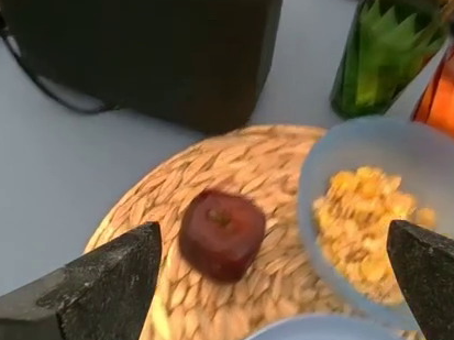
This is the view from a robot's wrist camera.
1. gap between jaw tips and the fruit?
0.119 meters.
